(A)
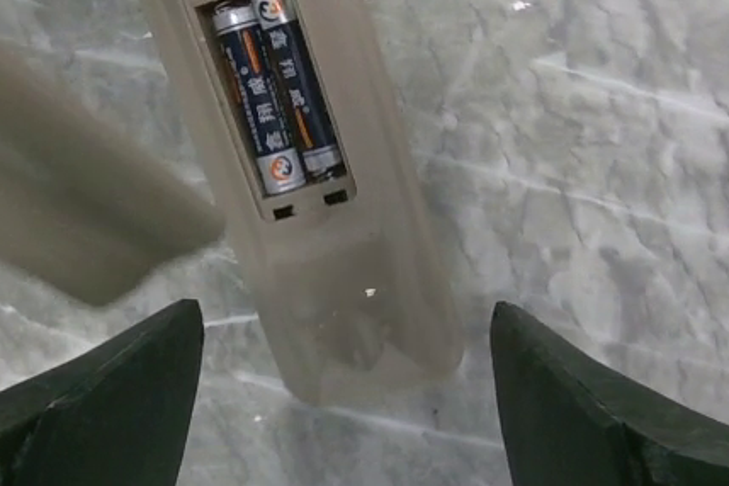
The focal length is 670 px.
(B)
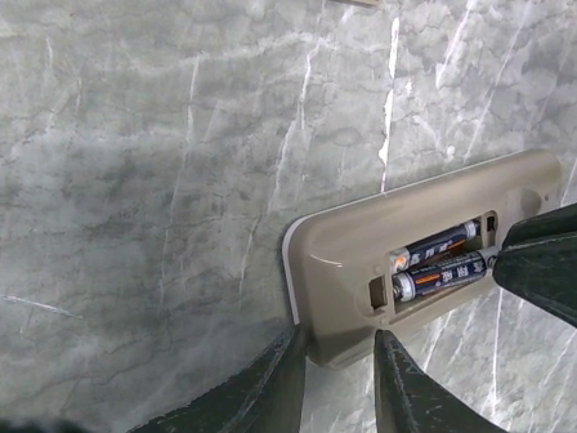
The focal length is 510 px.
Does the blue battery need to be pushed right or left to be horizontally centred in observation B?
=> left
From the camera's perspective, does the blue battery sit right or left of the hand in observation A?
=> left
